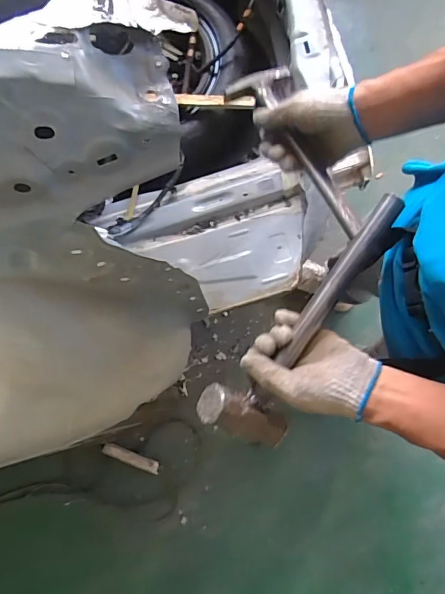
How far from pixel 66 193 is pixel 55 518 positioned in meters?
1.20

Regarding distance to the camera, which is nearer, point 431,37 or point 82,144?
point 82,144

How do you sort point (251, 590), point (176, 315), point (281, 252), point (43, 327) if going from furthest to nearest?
point (251, 590) > point (281, 252) > point (176, 315) > point (43, 327)

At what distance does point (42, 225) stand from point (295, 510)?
1.18m

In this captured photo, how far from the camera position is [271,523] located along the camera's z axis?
51.08 inches

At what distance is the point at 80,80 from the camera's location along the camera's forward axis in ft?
1.28

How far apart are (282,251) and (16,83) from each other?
0.67 meters

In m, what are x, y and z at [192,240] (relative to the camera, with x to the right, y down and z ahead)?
(-0.069, -0.128, 0.979)

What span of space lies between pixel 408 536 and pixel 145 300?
115.3 centimetres

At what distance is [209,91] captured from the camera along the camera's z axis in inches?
41.85

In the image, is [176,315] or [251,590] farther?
[251,590]

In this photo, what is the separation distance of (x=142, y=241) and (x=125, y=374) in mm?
365

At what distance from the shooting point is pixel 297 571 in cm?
127.3

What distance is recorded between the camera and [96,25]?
394 mm

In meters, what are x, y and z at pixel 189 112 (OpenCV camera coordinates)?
(-0.079, -0.446, 1.037)

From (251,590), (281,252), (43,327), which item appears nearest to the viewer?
(43,327)

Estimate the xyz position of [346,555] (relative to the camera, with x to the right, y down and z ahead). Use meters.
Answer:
(0.371, 0.773, 1.284)

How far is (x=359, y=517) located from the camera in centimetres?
130.5

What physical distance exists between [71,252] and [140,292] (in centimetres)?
17.3

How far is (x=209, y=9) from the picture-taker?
110.5 centimetres

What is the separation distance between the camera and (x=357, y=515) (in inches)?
51.48

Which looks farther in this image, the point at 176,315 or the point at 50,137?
the point at 176,315

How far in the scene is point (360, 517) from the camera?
1.31m
